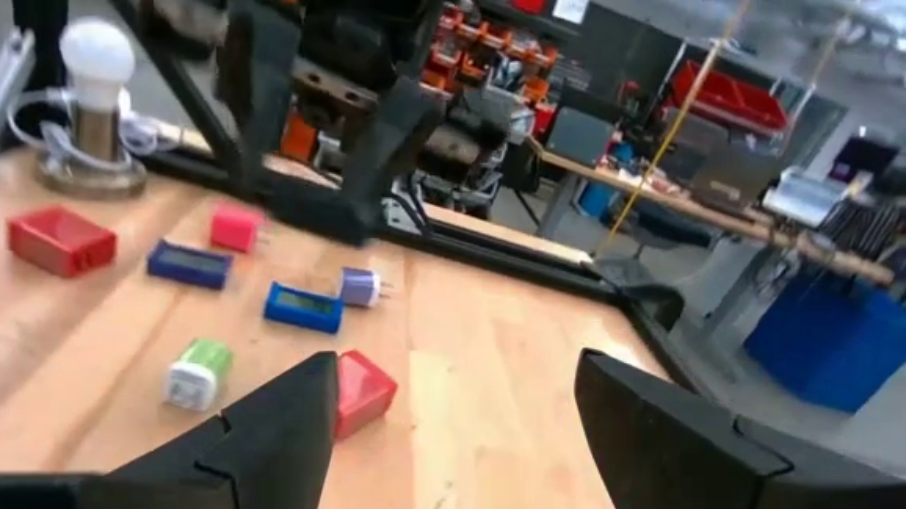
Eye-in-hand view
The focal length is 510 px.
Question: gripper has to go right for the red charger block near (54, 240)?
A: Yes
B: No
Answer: B: No

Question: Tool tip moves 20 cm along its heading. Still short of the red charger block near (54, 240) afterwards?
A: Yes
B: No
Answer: A: Yes

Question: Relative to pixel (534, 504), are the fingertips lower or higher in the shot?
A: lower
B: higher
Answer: B: higher

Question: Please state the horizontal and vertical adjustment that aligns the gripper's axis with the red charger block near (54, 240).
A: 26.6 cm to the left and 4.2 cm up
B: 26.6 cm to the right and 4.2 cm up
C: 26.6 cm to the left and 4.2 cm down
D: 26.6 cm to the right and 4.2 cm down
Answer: C: 26.6 cm to the left and 4.2 cm down

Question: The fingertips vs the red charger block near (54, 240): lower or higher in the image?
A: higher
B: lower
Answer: B: lower

